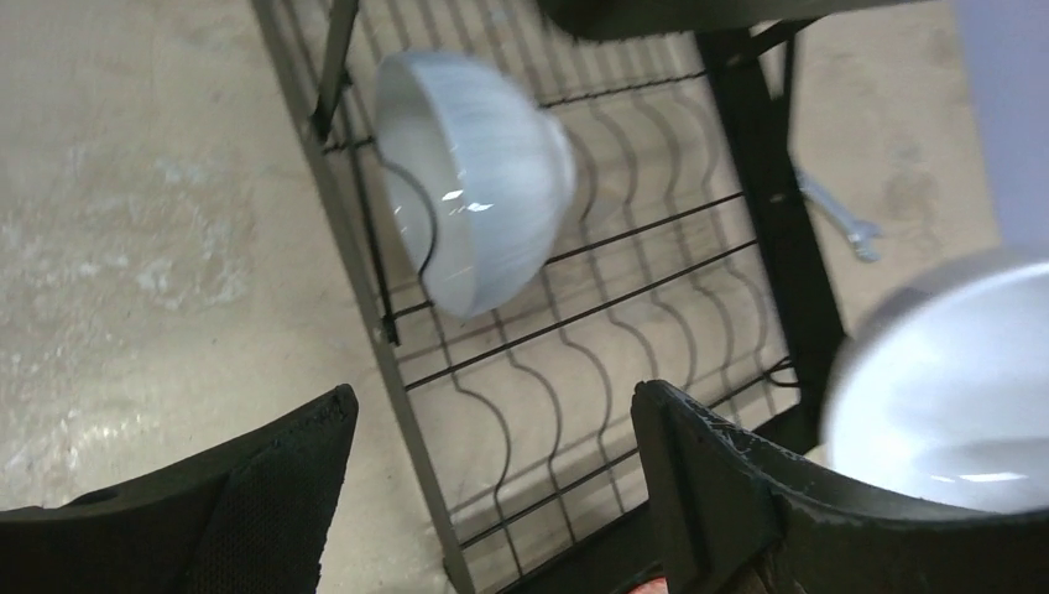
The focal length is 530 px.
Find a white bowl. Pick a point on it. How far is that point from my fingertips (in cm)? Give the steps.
Where the fingertips would meet: at (504, 392), depth ~ 14.8 cm
White bowl: at (479, 173), depth ~ 19.1 cm
Forward = object depth - fingertip depth = 19.1 - 14.8 = 4.3 cm
Right of the fingertips ~ -1.1 cm
Down from the fingertips ~ -7.1 cm
Straight-line distance = sqrt(forward**2 + right**2 + down**2) = sqrt(4.3**2 + (-1.1)**2 + (-7.1)**2) = 8.4 cm
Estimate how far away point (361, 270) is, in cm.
28.9
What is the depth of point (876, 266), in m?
0.478
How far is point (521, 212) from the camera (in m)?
0.204
